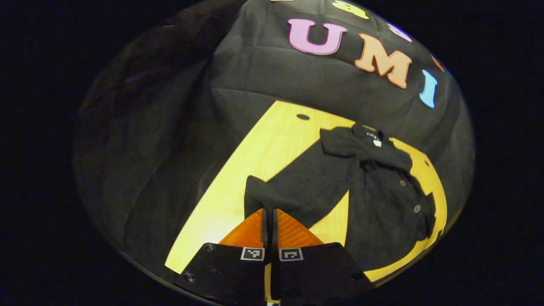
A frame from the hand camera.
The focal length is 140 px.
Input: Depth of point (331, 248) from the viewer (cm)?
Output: 6.1 cm
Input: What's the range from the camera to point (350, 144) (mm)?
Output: 333 mm
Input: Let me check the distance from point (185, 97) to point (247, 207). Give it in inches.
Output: 22.5 in
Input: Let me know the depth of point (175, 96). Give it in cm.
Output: 38.6 cm
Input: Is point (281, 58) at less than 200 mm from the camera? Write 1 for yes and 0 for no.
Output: 0
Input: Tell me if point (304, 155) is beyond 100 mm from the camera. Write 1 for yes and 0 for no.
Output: 1
